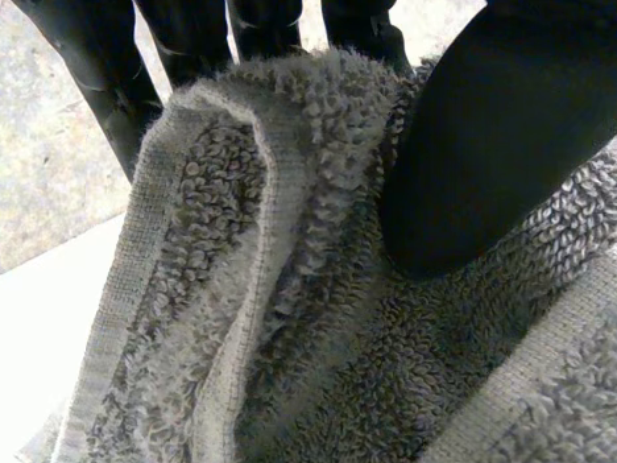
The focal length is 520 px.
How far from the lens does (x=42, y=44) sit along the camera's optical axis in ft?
2.01

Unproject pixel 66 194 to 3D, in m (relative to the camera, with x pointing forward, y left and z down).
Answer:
(0.661, 0.299, -0.045)

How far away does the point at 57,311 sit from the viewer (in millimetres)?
484

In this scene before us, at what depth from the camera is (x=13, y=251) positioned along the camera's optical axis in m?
0.65

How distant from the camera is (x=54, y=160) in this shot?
0.65 m

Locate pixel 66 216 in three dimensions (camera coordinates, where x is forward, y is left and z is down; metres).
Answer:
(0.666, 0.302, -0.018)

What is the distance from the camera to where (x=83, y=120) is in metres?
0.65

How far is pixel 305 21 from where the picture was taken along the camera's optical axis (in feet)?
2.47

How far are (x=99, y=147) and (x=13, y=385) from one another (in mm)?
352

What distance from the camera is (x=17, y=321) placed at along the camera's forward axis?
49.9cm

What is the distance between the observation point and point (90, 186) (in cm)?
67.1

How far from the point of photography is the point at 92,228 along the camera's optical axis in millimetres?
675

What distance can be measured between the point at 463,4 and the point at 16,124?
69.9cm

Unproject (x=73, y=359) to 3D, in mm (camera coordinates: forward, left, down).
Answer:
(396, 177, 97)

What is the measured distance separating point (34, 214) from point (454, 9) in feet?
2.32
